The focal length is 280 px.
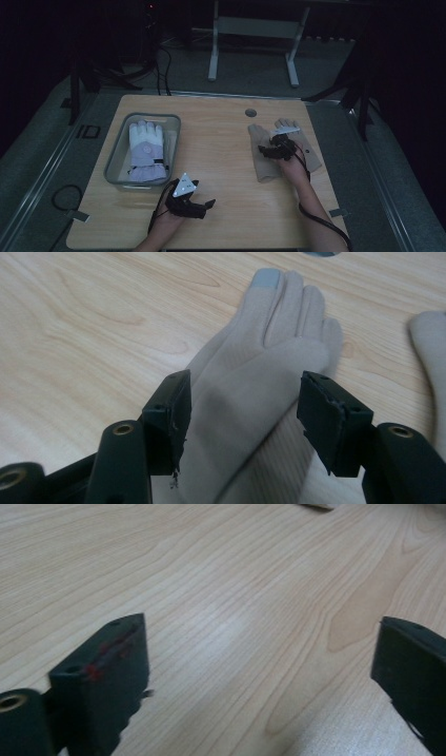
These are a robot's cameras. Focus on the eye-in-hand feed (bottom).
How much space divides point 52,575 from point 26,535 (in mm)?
45

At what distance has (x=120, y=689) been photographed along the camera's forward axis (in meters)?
0.077

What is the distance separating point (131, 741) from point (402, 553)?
0.751 feet

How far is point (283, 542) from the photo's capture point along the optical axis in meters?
0.208

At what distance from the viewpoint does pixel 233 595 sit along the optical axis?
0.170 metres

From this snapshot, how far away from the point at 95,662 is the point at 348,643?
13.3 centimetres

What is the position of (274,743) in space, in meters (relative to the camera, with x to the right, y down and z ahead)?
(0.022, 0.048, 0.120)

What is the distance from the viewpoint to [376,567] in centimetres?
20.0

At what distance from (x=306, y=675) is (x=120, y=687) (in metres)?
0.095

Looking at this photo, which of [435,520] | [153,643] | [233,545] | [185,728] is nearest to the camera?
[185,728]

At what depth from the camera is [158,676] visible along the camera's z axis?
13.4cm

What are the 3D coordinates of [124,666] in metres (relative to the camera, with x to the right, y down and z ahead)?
(-0.027, 0.010, 0.078)

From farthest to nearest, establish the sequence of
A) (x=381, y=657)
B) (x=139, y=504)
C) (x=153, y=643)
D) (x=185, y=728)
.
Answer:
1. (x=139, y=504)
2. (x=153, y=643)
3. (x=185, y=728)
4. (x=381, y=657)

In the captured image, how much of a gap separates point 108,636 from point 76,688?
0.065ft

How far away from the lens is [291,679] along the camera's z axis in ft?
0.455

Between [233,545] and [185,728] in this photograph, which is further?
[233,545]

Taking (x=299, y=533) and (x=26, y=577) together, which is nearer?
(x=26, y=577)

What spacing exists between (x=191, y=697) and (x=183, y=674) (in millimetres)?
13

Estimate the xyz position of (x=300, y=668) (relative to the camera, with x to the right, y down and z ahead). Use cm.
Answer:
(3.9, 2.0, 14.3)

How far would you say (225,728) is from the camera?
0.122m

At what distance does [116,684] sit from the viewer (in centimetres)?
7.5

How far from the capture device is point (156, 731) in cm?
11.9

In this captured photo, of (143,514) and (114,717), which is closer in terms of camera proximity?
(114,717)
